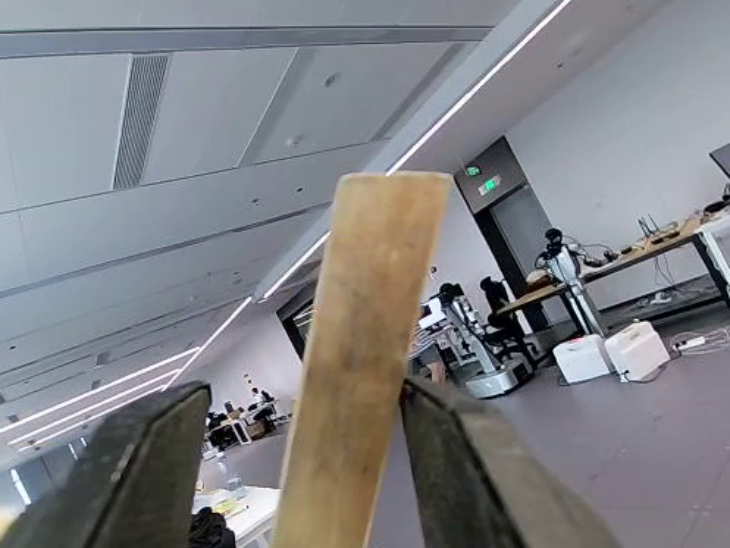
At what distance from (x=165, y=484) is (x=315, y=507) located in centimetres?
3.6

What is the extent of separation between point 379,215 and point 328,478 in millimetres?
58

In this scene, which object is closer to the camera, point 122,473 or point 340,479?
point 122,473

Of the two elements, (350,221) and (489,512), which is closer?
(489,512)

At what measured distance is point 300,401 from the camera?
9.3cm

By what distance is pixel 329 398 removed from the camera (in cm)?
9.2

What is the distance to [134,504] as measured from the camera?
0.06 metres

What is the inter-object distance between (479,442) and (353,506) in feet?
0.14

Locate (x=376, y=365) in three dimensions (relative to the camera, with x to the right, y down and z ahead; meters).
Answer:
(0.002, 0.019, 0.092)

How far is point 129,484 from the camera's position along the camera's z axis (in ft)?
0.19

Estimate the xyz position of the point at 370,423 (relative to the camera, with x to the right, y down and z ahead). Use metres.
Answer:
(0.001, 0.032, 0.091)

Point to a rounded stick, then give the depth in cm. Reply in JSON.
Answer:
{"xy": [348, 379], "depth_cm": 9.2}

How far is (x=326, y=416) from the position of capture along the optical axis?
0.09 metres

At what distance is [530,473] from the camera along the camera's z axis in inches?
2.43

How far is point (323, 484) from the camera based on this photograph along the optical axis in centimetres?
9.2

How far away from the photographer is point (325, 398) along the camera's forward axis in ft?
0.30
